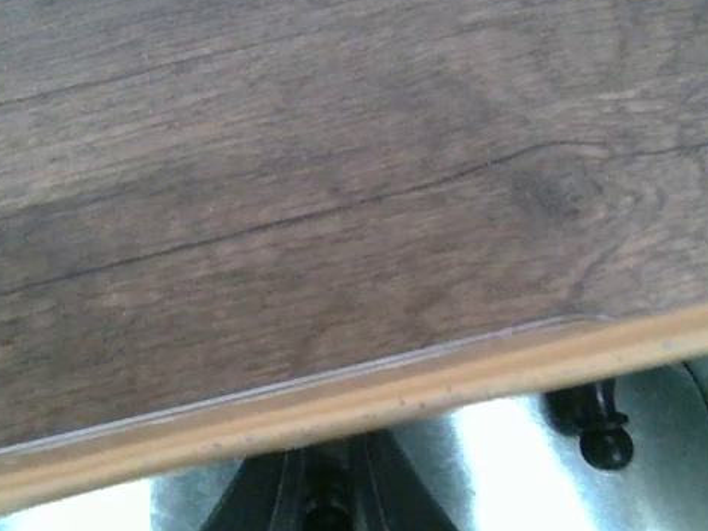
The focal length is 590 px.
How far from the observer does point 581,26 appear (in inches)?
4.95

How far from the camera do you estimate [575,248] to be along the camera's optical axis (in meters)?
0.12

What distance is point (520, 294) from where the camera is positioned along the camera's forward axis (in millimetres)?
118

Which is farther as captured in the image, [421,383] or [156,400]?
[156,400]

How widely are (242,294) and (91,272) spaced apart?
0.03 m

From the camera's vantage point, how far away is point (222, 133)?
0.392ft

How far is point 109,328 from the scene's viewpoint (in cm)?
11.4

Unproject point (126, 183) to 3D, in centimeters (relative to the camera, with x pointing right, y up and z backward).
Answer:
(-4.7, 1.7, -11.7)

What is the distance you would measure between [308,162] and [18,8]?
73 mm

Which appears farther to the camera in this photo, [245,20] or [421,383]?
[245,20]

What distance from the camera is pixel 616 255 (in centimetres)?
12.0

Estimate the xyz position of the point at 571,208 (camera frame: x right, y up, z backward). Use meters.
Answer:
(0.043, 0.011, -0.120)

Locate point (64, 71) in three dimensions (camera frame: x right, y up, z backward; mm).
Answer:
(-62, 41, -120)

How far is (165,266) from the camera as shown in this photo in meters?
0.12

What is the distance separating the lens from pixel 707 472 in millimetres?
113

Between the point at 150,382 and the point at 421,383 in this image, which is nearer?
the point at 421,383

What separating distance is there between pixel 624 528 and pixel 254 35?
0.12 metres

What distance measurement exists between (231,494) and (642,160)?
102 millimetres

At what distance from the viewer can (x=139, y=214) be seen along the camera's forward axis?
0.12 metres

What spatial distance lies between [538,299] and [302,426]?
72mm

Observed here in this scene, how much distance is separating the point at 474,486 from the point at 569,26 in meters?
0.10
